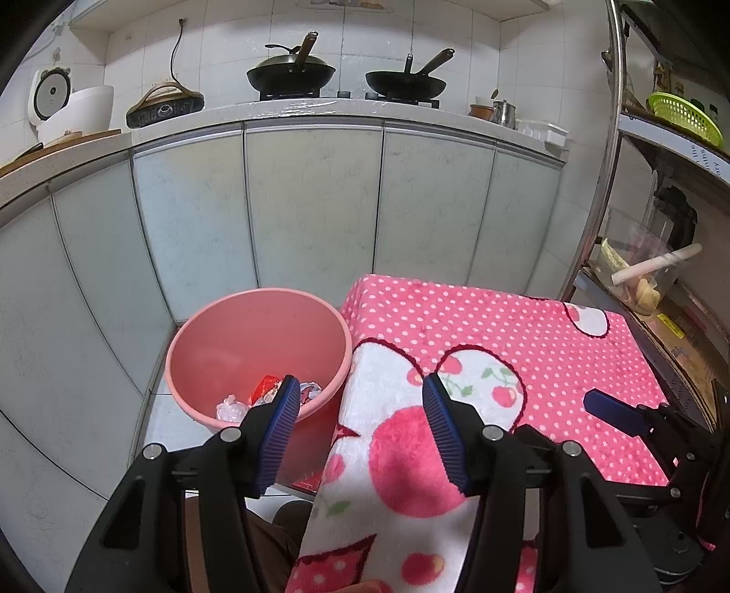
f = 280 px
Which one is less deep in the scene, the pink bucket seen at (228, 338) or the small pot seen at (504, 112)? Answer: pink bucket
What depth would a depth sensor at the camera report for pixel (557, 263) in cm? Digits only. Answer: 97.6
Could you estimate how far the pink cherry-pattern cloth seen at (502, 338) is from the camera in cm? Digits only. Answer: 34.3
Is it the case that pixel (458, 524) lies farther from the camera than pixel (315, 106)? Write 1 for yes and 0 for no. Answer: 0
